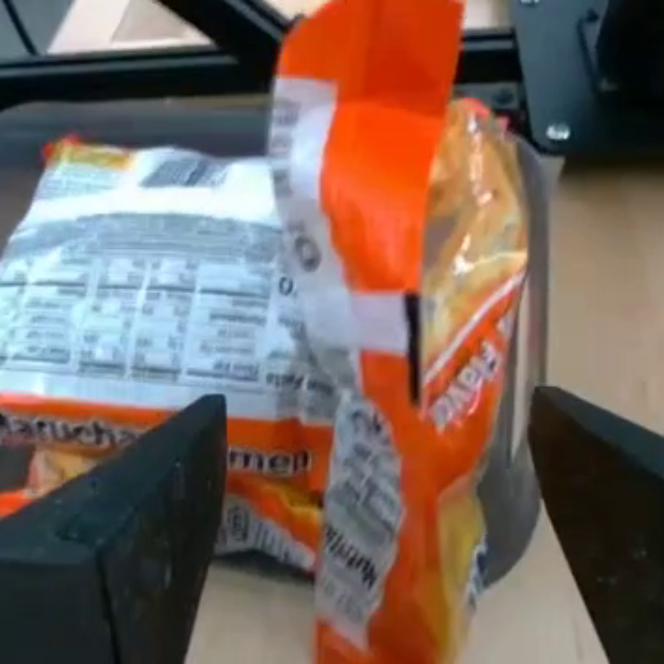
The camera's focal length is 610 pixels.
gripper centering move for the orange Maruchan packet at [394, 164] - 0.1 centimetres to the right and 4.7 centimetres up
estimated depth of the orange Maruchan packet at [394, 164] - 9.1 centimetres
